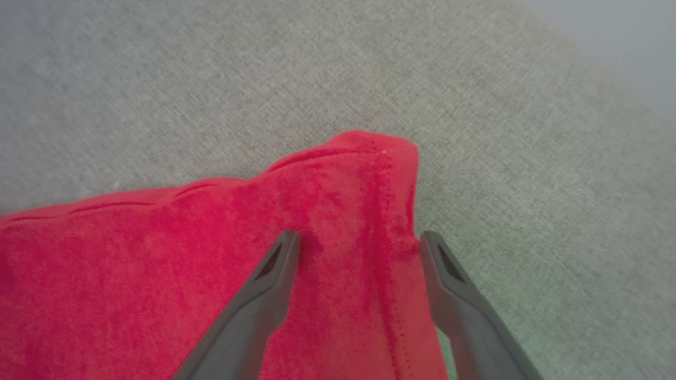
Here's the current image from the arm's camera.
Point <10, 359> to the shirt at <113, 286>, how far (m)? Around 0.047 m
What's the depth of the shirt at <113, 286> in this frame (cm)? Around 11.7 cm
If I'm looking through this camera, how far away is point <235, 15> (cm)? Around 15.5 cm
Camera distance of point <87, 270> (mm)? Around 118 mm
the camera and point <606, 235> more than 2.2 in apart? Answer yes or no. Yes
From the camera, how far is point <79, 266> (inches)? Around 4.7 in
